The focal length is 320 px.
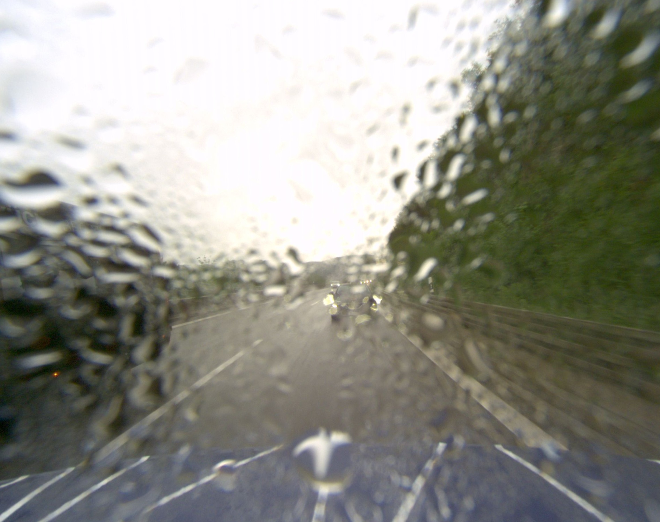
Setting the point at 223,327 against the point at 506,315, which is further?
the point at 223,327

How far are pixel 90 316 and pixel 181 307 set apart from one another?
11.8 meters

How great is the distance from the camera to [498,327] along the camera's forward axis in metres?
6.21

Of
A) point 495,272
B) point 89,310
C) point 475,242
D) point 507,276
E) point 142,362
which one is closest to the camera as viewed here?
point 89,310

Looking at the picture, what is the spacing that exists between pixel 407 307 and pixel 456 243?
3.97 meters

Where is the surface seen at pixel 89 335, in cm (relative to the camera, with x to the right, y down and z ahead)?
(-293, 91, 387)

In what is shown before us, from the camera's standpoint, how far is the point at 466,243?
15582mm

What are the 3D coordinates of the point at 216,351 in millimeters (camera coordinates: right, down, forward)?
(-2813, 2267, 7833)

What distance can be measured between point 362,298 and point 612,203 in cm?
846

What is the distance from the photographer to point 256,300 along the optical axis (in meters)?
26.7

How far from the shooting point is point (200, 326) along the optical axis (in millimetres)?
12576

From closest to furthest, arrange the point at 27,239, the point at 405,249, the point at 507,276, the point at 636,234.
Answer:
the point at 27,239
the point at 636,234
the point at 507,276
the point at 405,249

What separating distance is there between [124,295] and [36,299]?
1303 millimetres

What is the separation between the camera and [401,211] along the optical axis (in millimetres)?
67757

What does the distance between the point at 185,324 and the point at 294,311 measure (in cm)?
606

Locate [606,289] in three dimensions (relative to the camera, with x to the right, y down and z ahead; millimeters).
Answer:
(5524, 573, 6168)

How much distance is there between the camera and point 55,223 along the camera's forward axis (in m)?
3.71

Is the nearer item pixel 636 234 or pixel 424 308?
pixel 636 234

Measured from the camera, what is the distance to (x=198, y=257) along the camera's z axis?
157 ft

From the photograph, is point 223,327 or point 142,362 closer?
point 142,362

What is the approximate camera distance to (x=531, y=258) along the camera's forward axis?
9585 mm

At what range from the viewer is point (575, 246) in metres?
7.18

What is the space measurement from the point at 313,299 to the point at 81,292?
80.7 ft
